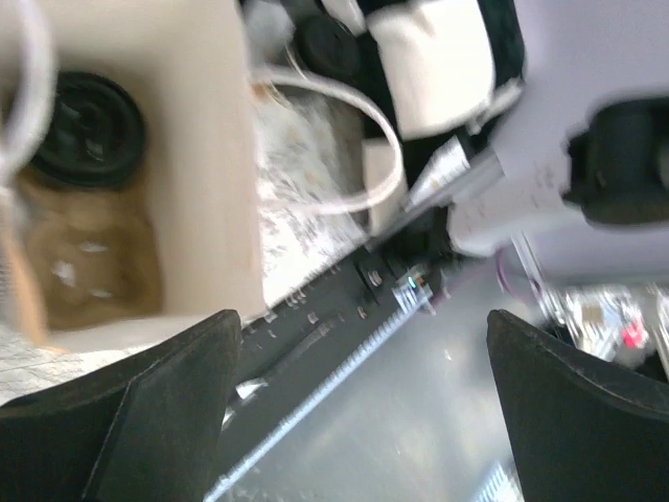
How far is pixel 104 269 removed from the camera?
428 mm

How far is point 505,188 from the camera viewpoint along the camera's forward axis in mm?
474

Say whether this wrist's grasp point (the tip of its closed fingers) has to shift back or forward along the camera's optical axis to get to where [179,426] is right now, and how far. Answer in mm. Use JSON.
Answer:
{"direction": "back", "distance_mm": 47}

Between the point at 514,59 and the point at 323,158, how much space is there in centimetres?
30.3

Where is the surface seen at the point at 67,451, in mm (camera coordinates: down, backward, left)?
(28, -66, 38)

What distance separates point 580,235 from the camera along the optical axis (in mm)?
784

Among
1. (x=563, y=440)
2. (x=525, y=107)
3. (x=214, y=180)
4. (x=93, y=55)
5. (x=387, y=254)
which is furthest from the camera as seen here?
(x=525, y=107)

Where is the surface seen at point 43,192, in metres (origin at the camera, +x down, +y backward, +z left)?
(-0.049, -0.401, 0.246)

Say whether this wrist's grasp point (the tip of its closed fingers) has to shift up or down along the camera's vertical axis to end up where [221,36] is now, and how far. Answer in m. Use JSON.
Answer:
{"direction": "up", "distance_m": 0.160}

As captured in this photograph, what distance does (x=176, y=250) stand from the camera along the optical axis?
410 millimetres

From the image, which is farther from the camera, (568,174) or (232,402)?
(232,402)

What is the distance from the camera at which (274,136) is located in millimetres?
588

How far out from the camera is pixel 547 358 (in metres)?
0.10

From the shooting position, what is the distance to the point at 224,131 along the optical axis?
308 mm

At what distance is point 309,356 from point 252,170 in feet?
1.14

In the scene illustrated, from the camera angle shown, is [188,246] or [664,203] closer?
[664,203]

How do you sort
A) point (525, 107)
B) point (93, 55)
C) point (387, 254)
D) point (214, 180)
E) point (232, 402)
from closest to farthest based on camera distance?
1. point (214, 180)
2. point (93, 55)
3. point (232, 402)
4. point (387, 254)
5. point (525, 107)

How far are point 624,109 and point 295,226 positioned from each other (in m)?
0.39

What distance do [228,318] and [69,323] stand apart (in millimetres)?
332

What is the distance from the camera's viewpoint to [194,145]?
34.9 centimetres

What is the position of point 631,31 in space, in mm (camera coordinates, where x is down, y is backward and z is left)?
(-311, -599, -421)

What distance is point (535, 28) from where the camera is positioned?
68.9 centimetres

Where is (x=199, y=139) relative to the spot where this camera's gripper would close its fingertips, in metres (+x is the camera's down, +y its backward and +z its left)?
(-0.103, -0.194, 0.110)

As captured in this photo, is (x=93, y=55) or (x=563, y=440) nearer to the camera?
(x=563, y=440)

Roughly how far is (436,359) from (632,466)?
0.67 m

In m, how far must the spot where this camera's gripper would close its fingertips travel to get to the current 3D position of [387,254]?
0.52

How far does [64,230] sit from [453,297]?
1.826 feet
